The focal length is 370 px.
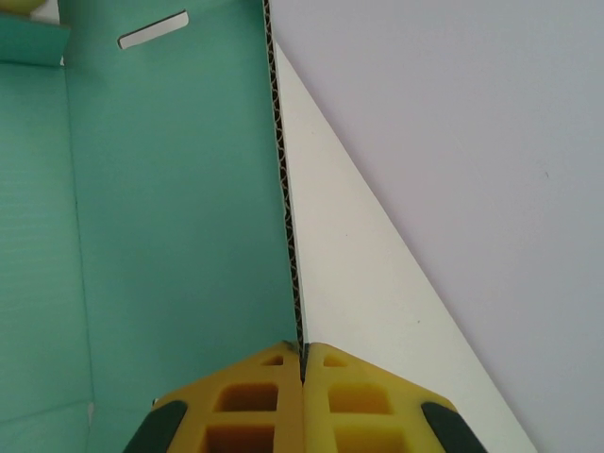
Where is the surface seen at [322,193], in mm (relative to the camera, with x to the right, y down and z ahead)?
(19, -34, 391)

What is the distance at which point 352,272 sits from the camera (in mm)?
366

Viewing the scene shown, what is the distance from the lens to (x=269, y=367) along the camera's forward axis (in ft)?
0.256

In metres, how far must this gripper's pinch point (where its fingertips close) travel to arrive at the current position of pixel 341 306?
0.240

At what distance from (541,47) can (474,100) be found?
71mm

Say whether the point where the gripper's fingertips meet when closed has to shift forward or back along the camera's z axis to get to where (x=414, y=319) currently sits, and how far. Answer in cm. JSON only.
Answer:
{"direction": "forward", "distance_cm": 31.4}

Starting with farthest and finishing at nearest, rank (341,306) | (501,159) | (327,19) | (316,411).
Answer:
1. (327,19)
2. (501,159)
3. (341,306)
4. (316,411)

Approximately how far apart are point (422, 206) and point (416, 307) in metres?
0.124

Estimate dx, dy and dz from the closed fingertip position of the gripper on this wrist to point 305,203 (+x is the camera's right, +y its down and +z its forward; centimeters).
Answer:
(0.0, -5.8, 26.9)

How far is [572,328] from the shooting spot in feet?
1.352

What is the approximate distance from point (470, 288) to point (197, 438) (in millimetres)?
463

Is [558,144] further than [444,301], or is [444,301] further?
[444,301]

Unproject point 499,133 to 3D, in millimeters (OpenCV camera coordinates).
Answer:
(206, -97, 386)

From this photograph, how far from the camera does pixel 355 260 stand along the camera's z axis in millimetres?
378

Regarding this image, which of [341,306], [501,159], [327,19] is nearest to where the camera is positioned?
[341,306]

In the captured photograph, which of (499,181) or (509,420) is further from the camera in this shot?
(509,420)

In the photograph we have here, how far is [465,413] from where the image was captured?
0.393 m

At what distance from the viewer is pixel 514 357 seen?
457mm

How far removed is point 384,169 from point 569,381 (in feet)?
1.102

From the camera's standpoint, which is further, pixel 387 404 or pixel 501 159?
pixel 501 159

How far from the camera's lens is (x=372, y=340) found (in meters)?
0.339

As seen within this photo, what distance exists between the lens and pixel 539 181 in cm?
38.1

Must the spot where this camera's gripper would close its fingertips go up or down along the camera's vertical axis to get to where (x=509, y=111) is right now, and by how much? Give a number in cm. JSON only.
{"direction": "up", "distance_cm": 15.3}

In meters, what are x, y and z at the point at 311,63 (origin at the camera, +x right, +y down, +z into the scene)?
(0.010, -0.208, 0.471)

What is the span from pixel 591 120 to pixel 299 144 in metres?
0.281

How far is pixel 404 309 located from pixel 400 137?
0.662 ft

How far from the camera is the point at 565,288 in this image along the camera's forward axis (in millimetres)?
402
